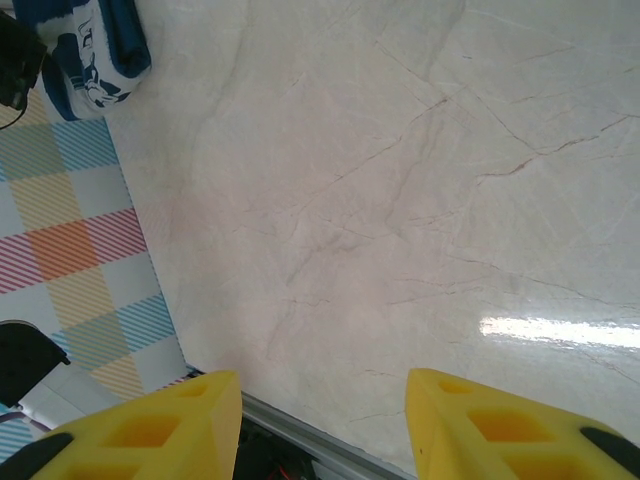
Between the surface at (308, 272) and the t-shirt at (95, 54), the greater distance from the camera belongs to the t-shirt at (95, 54).
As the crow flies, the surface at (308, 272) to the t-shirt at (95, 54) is 37.4cm.
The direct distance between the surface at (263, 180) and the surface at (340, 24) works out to 15.5cm.
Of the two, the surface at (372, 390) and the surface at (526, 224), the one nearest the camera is the surface at (526, 224).
